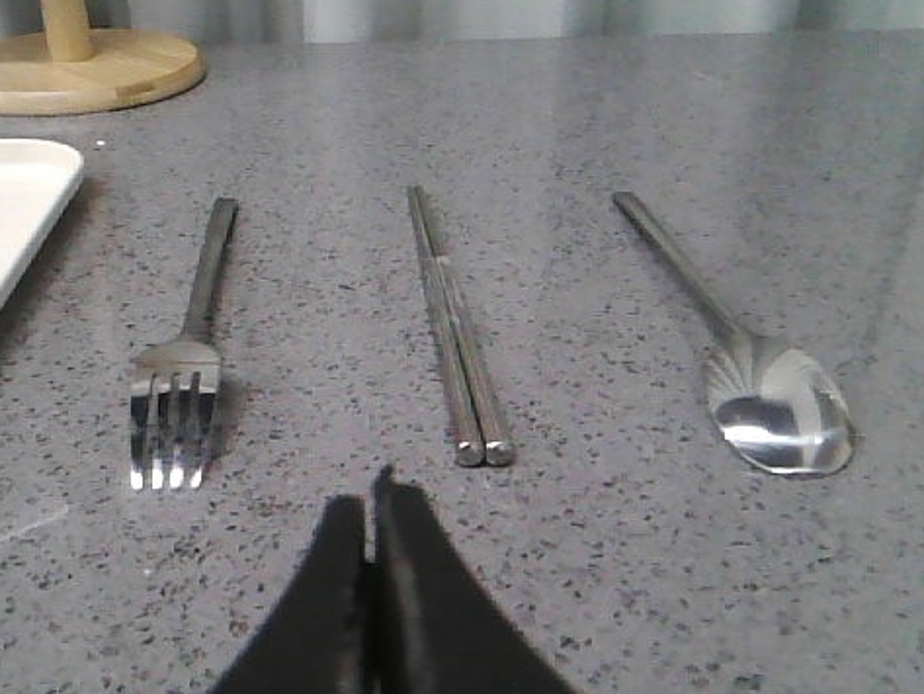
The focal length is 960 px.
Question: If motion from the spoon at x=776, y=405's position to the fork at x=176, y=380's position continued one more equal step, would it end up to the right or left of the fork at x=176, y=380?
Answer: left

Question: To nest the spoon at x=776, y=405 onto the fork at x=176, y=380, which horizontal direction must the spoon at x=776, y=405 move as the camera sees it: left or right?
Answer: left

